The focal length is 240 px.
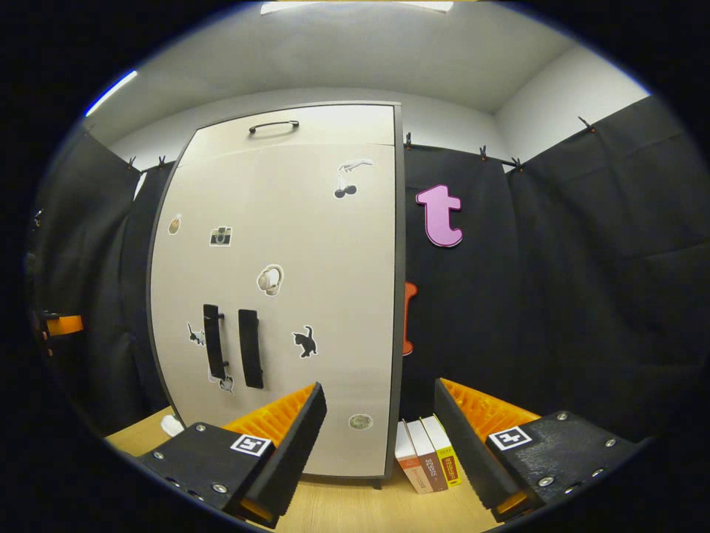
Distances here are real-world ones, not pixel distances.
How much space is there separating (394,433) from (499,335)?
65.1 centimetres

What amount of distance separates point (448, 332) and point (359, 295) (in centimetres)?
59.9

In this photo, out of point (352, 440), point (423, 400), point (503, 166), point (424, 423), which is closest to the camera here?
point (352, 440)

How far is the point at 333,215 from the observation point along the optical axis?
1.186ft

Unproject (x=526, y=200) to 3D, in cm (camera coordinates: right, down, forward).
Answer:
(81.1, -36.6, 86.8)

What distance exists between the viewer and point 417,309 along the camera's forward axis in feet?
2.682

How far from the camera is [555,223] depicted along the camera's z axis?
692 mm

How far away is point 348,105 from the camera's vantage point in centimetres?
42.3

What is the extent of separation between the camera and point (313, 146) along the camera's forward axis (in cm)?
39.3

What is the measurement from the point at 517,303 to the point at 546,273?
0.608 feet

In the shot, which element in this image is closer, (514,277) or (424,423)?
(424,423)

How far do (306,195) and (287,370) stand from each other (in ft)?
1.040

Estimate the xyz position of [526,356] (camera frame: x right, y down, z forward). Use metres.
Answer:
(0.672, 0.403, 0.686)

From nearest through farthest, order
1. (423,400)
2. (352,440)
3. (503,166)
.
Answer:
1. (352,440)
2. (423,400)
3. (503,166)

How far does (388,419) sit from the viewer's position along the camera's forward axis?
0.330 metres

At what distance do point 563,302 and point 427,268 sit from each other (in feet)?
1.838

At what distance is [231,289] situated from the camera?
33.8 centimetres

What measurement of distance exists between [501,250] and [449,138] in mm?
1611

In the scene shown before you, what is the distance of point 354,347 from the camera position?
33.3 cm

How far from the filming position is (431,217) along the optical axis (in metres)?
0.891

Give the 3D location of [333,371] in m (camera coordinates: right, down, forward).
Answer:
(-0.035, 0.181, 0.326)

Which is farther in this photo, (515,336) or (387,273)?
(515,336)

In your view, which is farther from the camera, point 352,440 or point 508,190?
point 508,190
